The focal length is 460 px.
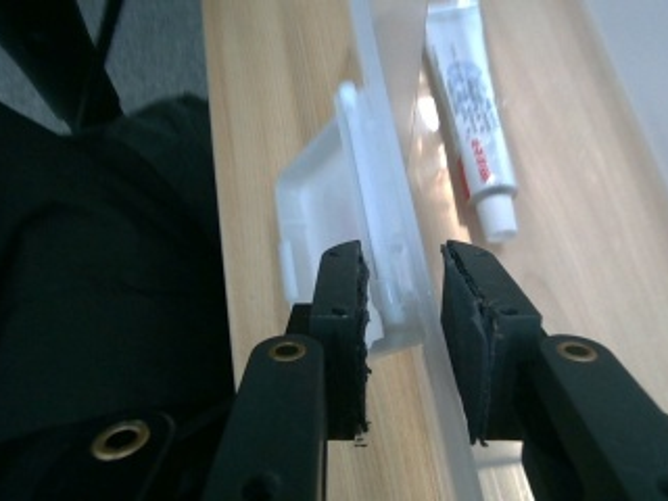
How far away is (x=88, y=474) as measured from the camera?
54 millimetres

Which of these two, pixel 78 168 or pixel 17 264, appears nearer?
pixel 17 264

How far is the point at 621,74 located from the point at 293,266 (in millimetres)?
193

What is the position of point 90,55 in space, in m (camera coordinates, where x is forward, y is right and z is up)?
(0.381, -0.197, 0.159)

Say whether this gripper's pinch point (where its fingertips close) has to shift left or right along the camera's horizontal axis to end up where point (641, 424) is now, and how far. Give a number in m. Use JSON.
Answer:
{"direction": "right", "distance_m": 0.021}

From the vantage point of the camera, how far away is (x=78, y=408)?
0.630ft

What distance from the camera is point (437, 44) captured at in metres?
0.222

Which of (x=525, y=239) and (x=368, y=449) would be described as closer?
(x=368, y=449)

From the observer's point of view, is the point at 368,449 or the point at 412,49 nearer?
the point at 368,449

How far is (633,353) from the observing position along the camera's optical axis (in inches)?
6.98

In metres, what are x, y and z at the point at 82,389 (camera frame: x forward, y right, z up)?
(0.195, -0.104, -0.058)

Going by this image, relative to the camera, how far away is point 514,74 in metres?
0.225

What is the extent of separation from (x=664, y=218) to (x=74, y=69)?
0.425 m

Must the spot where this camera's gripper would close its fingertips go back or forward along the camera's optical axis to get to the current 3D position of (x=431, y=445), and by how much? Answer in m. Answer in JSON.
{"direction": "forward", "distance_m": 0.062}

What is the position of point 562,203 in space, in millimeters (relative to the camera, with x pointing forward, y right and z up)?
(201, 105, 21)

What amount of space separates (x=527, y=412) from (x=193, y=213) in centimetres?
26.0

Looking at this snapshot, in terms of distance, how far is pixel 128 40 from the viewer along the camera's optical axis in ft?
3.178

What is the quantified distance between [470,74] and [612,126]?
7.5 centimetres

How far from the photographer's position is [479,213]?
189mm

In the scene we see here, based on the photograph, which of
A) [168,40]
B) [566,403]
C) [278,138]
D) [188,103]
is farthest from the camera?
[168,40]

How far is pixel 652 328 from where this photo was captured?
179mm

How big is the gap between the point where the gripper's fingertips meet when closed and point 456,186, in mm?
110

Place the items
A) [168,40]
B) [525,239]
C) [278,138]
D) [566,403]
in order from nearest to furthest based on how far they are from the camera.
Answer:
[566,403] < [525,239] < [278,138] < [168,40]

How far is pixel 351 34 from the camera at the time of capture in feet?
0.786

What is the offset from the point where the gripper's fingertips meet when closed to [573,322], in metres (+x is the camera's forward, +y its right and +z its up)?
(0.072, 0.084, -0.024)

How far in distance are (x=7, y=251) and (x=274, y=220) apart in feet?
0.391

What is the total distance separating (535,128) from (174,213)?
20.5 cm
